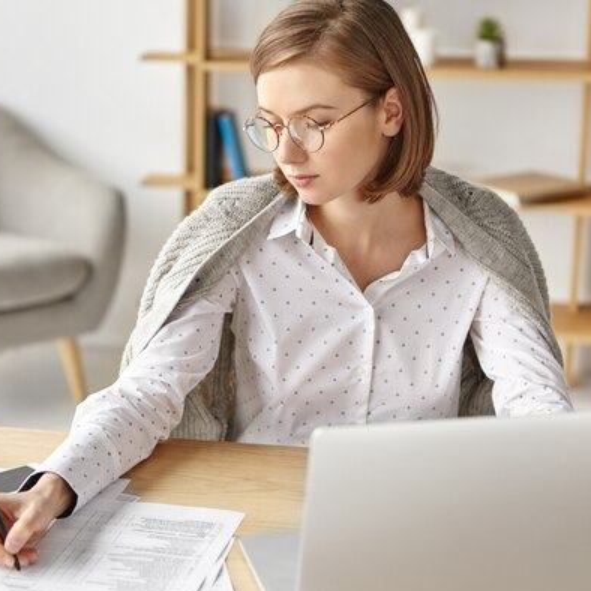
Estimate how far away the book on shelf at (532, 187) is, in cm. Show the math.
Endpoints: (475, 181), (589, 189)
Actual span ~ 31.6 cm
Span in the image = sqrt((589 - 475)**2 + (189 - 181)**2) = 114 px
Focal length ~ 1320 px
Depth = focal length * actual span / span in the image = 1320 * 31.6 / 114 = 365.9 cm
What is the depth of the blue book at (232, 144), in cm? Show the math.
Endpoints: (223, 110), (239, 179)
Actual span ~ 20.0 cm
Span in the image = sqrt((239 - 223)**2 + (179 - 110)**2) = 71 px
Depth = focal length * actual span / span in the image = 1320 * 20.0 / 71 = 371.8 cm
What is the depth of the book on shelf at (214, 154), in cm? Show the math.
Endpoints: (211, 109), (215, 187)
Actual span ~ 22.6 cm
Span in the image = sqrt((215 - 211)**2 + (187 - 109)**2) = 78 px
Depth = focal length * actual span / span in the image = 1320 * 22.6 / 78 = 382.5 cm
